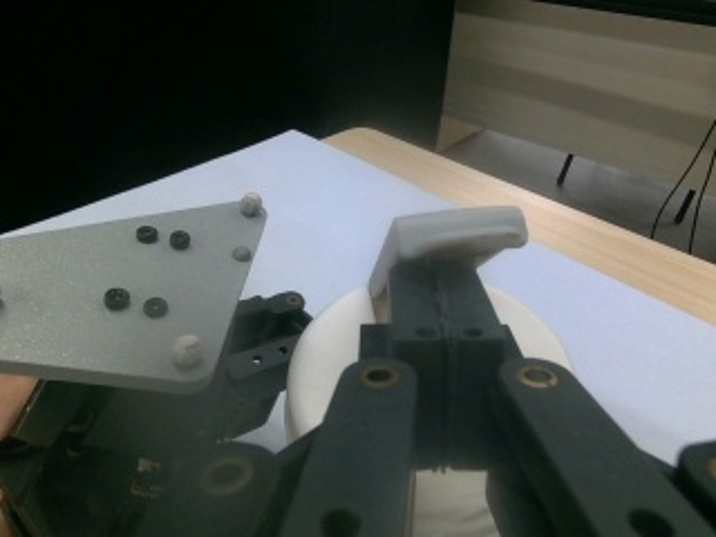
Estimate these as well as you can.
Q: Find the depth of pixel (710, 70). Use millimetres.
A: 1092
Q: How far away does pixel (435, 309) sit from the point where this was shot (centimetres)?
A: 8.9
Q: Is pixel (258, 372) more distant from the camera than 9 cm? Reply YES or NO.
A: YES
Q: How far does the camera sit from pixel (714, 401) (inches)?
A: 9.9
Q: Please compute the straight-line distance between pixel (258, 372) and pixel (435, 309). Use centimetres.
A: 9.1
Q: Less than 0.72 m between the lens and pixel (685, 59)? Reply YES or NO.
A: NO
